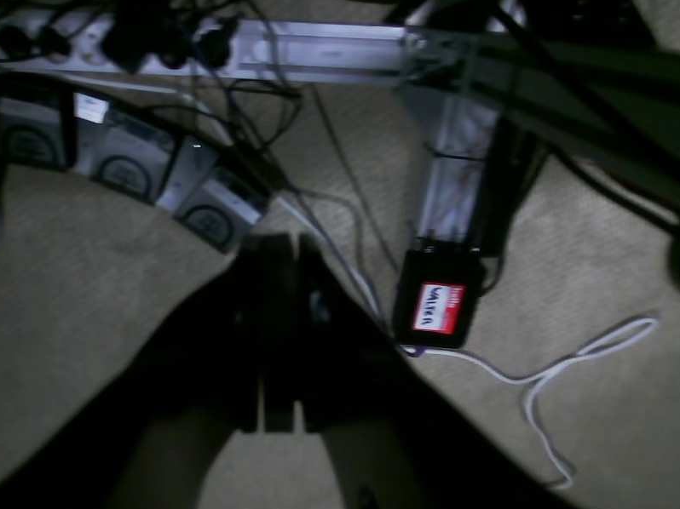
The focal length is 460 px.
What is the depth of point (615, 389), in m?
0.743
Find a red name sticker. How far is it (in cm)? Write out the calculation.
Position in the image: (438, 302)
Edges: (417, 302), (459, 312)
Apparent size = sqrt((459 - 417)^2 + (312 - 302)^2) = 43 px
True size: about 5.6 cm
Depth = focal length * true size / apparent size = 460 * 5.6 / 43 = 59.9 cm
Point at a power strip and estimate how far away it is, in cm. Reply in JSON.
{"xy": [93, 42], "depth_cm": 45.8}
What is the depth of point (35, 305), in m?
0.732
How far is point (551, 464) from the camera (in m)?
0.840
